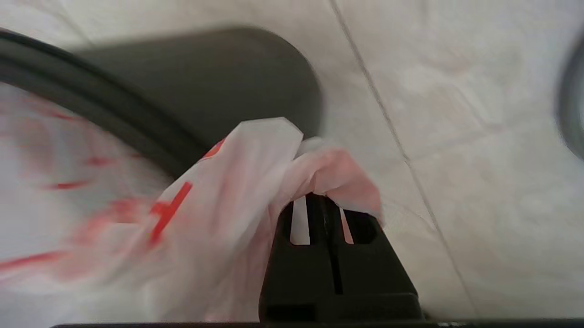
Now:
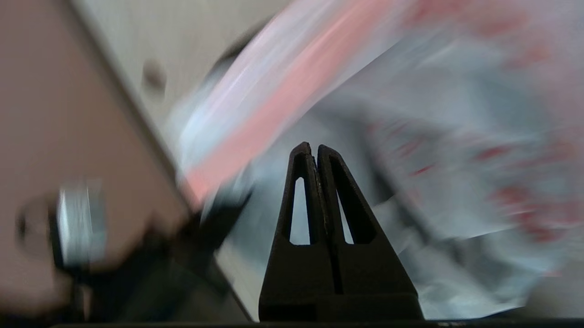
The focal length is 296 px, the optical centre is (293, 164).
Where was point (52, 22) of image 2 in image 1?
out of view
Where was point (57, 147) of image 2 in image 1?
out of view
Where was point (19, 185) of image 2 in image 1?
out of view
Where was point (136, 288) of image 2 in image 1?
out of view
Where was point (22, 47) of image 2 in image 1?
out of view
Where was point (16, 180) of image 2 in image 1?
out of view
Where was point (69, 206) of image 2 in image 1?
out of view
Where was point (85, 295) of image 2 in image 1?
out of view
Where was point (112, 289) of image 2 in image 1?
out of view
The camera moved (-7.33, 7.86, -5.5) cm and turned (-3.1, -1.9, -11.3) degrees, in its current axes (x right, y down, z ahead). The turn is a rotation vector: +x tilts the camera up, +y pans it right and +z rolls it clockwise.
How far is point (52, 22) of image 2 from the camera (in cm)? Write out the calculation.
Match in image 1: out of view, so can't triangulate
Depth by eye: about 53.7 cm
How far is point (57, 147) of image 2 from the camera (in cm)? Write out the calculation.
Match in image 1: out of view, so can't triangulate
Depth by eye: about 52.3 cm
